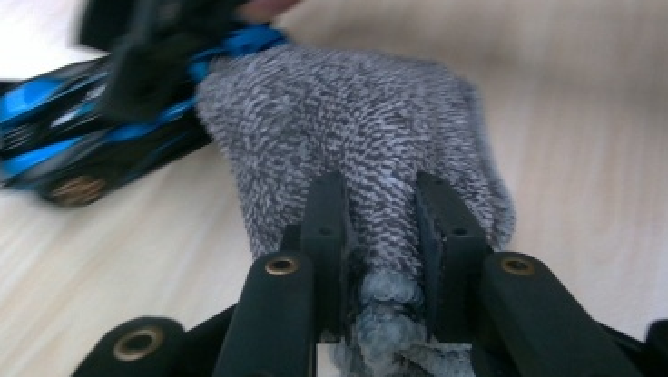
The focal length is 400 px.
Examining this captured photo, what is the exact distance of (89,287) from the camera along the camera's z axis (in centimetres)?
16.7

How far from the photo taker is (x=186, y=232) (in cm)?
17.6

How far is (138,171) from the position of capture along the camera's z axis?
0.614 ft

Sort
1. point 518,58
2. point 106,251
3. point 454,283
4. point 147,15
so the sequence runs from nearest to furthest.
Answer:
point 454,283 → point 147,15 → point 106,251 → point 518,58

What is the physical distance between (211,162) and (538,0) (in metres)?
0.211

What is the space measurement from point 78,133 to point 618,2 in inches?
11.66

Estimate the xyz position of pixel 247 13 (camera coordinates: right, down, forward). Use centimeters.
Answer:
(-3.3, -6.7, 15.0)

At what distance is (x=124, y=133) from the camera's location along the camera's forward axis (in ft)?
0.567

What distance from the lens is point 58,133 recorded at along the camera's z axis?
0.565 ft

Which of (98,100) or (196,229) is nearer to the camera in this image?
(98,100)

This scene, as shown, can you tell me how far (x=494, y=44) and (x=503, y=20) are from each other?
0.068 feet

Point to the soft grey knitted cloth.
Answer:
(362, 135)

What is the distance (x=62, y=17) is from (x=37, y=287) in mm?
183

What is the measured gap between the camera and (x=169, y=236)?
0.577 feet

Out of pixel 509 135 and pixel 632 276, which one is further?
pixel 509 135

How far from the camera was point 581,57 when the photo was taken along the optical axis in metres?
0.208

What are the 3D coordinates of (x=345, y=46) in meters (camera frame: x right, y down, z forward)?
(0.007, -0.082, 0.224)

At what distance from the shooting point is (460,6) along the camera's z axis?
23.4 cm
